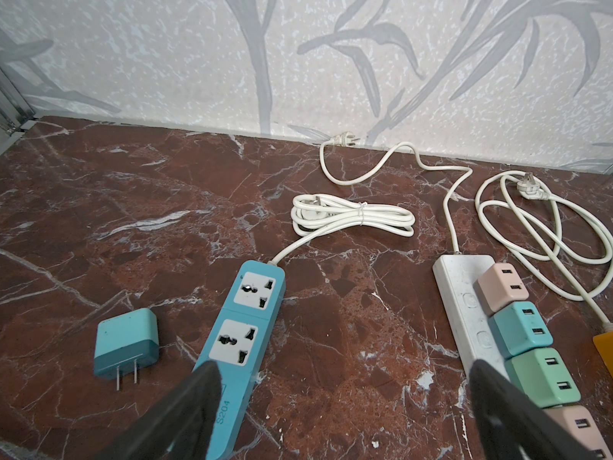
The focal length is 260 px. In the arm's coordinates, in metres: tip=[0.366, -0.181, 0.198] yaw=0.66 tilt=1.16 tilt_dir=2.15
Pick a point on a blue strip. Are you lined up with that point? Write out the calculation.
Blue strip: pixel (236, 383)
Where the gripper would land if lowered vertically: (305, 426)
Offset right in the image ≈ -0.063 m
Offset up in the image ≈ 0.026 m
Image right, in the arm's axes = (cos(yaw), sin(yaw)) = (cos(0.66), sin(0.66)) = (0.790, 0.613)
Image up, in the arm's axes = (-sin(yaw), cos(yaw)) = (-0.613, 0.790)
Move = offset right * image right + offset up * image up = -0.063 * (0.790, 0.613) + 0.026 * (-0.613, 0.790) = (-0.066, -0.018) m
Target = tip + move = (0.366, -0.181) + (-0.066, -0.018) = (0.300, -0.199) m
Distance to move = sqrt((-0.066)^2 + (-0.018)^2) = 0.068 m
Lined up (within 0.02 m)? 0.068 >= 0.02, so no
